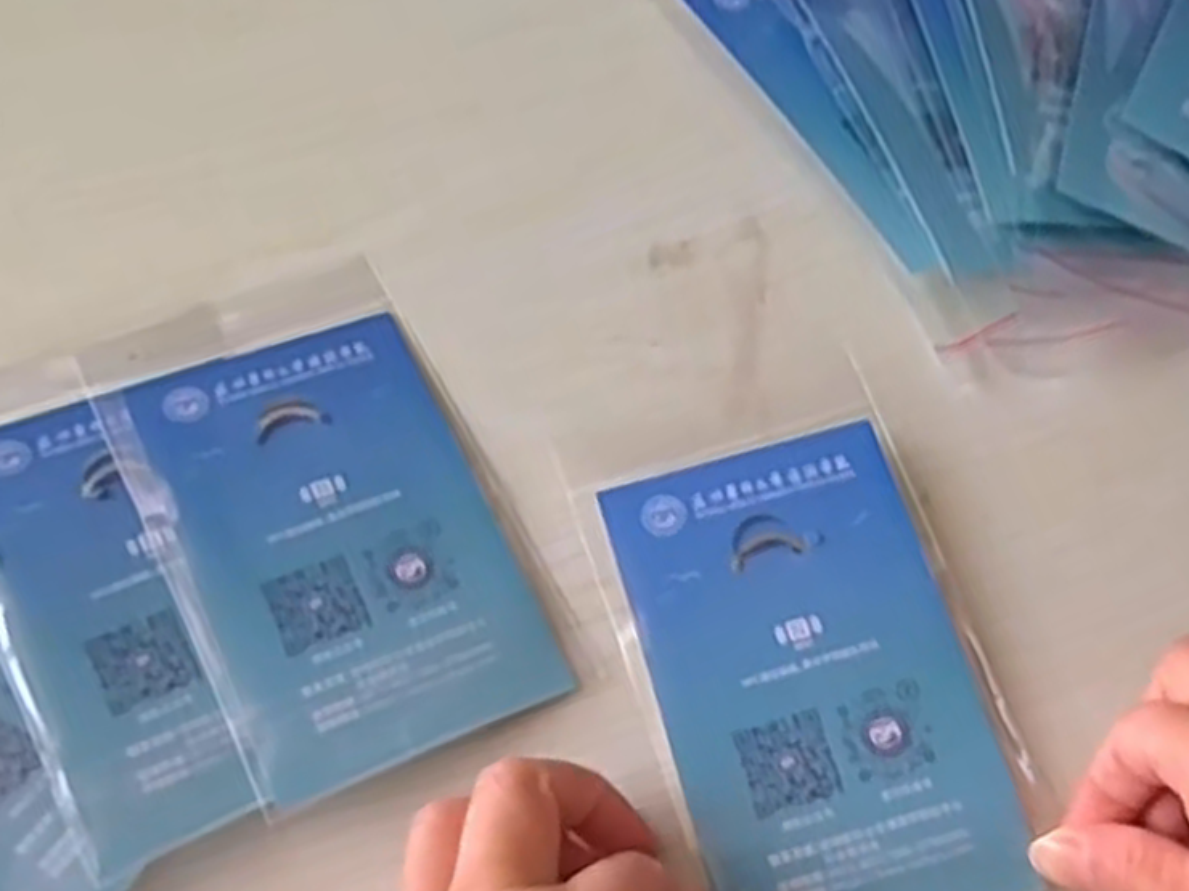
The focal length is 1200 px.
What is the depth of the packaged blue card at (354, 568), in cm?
33.7
